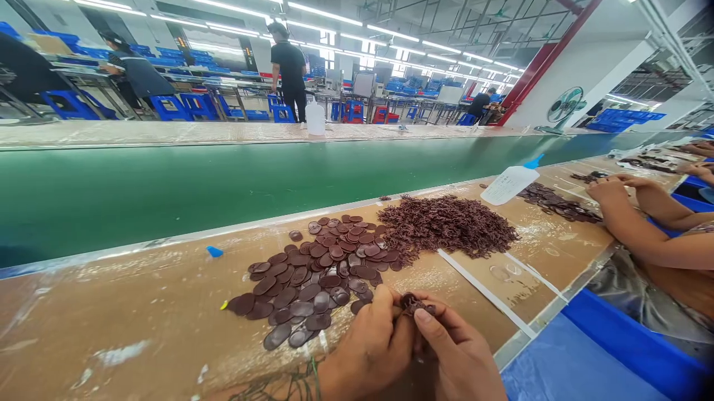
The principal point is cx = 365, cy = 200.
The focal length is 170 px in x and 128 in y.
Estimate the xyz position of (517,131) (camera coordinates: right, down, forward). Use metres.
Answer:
(1.632, -0.981, 1.864)

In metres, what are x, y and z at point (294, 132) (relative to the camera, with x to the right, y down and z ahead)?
(-0.388, -0.482, 0.923)

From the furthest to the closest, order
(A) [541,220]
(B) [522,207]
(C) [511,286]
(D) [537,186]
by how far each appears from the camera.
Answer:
(D) [537,186] → (B) [522,207] → (A) [541,220] → (C) [511,286]

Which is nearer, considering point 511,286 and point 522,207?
point 511,286

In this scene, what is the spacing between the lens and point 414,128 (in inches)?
53.83

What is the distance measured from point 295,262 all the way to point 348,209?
0.200 m

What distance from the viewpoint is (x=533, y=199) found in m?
0.628

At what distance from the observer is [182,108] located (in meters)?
2.559

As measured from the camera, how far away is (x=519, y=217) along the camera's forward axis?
51.9 cm

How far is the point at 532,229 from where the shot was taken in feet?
1.557

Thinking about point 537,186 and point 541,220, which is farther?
point 537,186

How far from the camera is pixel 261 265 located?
11.69 inches

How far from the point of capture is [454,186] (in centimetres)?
63.4

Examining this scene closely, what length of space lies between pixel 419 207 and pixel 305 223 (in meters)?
0.290

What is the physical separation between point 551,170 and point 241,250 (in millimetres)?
1369

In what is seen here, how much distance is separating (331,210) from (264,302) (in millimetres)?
261

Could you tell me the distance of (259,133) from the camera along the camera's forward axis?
0.842 metres

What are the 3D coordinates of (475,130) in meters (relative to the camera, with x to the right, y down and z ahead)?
(1.058, -0.902, 1.689)

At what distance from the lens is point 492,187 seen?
1.780 feet

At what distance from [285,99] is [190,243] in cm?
362.0

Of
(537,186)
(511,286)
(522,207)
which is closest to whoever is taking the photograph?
(511,286)

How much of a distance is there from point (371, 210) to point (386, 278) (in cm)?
20.6
